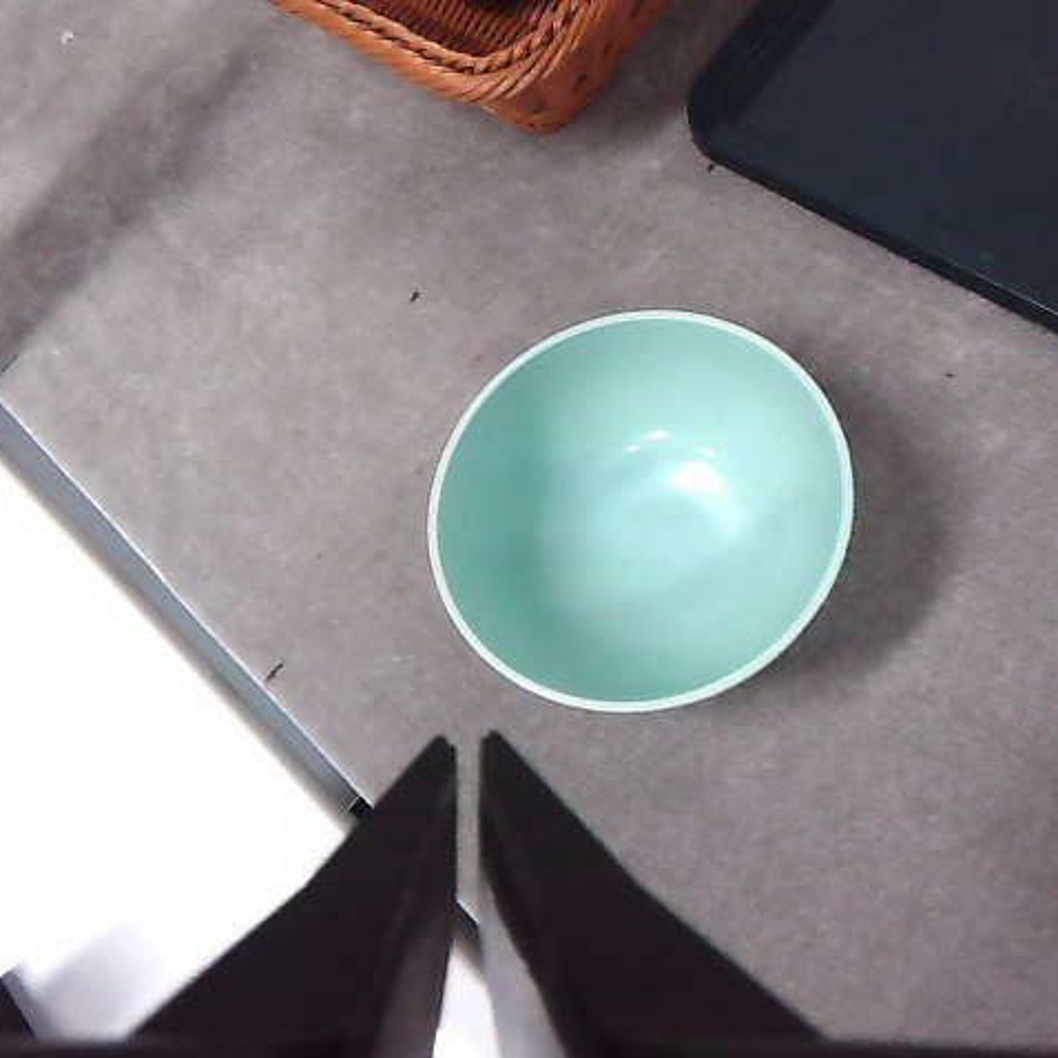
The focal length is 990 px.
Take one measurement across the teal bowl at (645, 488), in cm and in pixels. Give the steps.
True size ≈ 12.2 cm
Edges: (490, 662), (791, 361)
Apparent size = √((791 - 490)² + (662 - 361)²) = 426 px
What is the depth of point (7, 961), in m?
0.37
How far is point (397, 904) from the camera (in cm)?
8.2
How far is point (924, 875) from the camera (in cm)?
27.3
